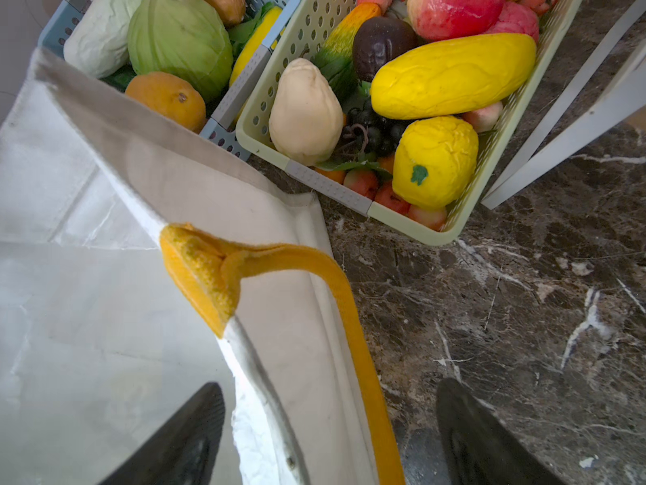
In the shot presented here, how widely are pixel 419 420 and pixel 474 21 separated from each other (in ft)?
1.059

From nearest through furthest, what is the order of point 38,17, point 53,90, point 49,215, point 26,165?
1. point 53,90
2. point 26,165
3. point 49,215
4. point 38,17

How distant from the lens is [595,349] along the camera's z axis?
224mm

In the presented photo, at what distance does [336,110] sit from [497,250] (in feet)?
0.636

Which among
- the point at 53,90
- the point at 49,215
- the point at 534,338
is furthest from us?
the point at 534,338

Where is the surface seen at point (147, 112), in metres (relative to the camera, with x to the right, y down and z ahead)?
(-0.073, -0.050, 0.115)

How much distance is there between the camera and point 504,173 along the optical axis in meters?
0.260

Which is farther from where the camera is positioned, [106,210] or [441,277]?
[441,277]

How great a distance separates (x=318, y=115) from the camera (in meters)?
0.224

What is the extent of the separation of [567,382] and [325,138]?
0.285 m

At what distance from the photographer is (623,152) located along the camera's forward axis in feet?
0.782

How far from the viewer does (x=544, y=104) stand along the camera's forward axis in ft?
0.858

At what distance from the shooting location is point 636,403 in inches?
8.34

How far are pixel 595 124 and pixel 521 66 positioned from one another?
0.331 ft

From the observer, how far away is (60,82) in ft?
0.301

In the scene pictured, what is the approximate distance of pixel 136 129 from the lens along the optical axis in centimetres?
11.3

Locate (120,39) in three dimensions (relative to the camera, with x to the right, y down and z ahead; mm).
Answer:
(-218, -206, 299)

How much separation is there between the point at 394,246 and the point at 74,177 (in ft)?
0.801

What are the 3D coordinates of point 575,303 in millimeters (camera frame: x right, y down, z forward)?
(224, 51, 232)

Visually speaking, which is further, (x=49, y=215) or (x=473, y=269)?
(x=473, y=269)

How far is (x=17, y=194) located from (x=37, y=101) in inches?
2.04

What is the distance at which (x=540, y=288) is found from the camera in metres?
0.241
